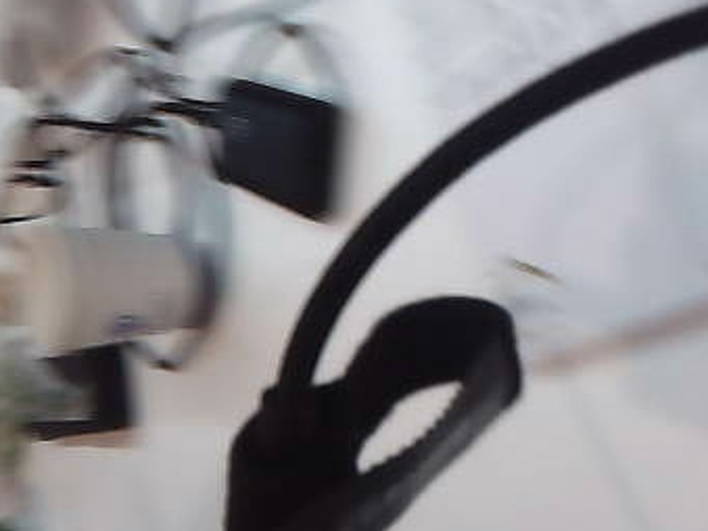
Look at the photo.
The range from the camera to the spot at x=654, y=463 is 30.4 cm.
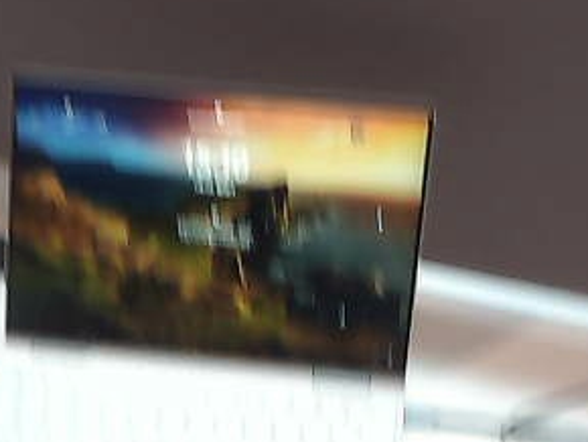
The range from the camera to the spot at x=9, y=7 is 82.4 cm.
